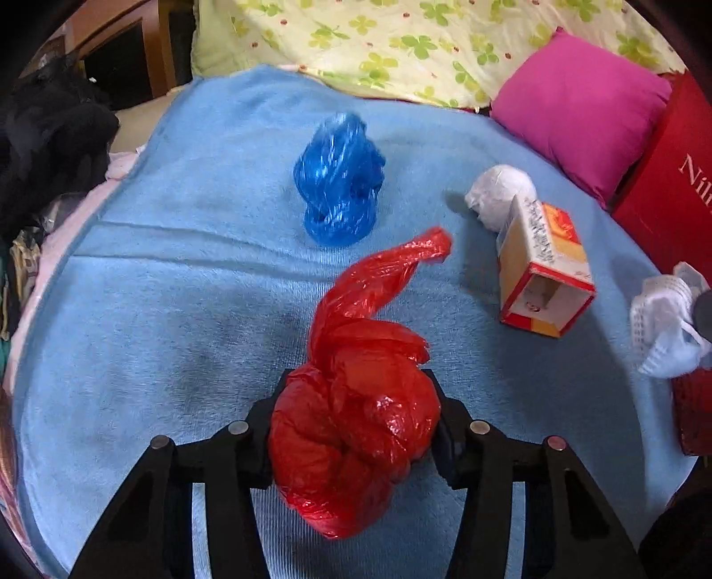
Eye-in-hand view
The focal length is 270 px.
The white paper wad located at x=501, y=190 is how far from the camera? Answer in a sentence. The depth at the white paper wad located at x=501, y=190 is 6.4 inches.
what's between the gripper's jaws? a scrunched-up red plastic bag
depth check: the blue plastic bag located at x=341, y=183 beyond the point at x=440, y=142? No
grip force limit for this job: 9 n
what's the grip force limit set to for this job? 9 n
What distance is there between the blue blanket located at x=156, y=312 and the blue plastic bag located at x=341, y=183? Answer in a sentence. A string stretched from the blue blanket located at x=156, y=312 to the blue plastic bag located at x=341, y=183 would measure 5.7 inches.
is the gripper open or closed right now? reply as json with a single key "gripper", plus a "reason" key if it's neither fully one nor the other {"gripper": "partly open", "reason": "the jaws are apart with a bundle between them"}
depth check: the crumpled red plastic bag located at x=356, y=424 vs the blue blanket located at x=156, y=312, which is farther
Answer in a sentence. Between the crumpled red plastic bag located at x=356, y=424 and the blue blanket located at x=156, y=312, the one lying at greater depth is the blue blanket.
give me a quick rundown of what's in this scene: a blue cloth is spread out with a few bundled-up items and a small carton on it, and two black gripper jaws reach in from the bottom. behind it there's a pale yellow fabric with green flowers and a pink cushion. dark clothes are piled at the left and something red with white lettering stands at the right.
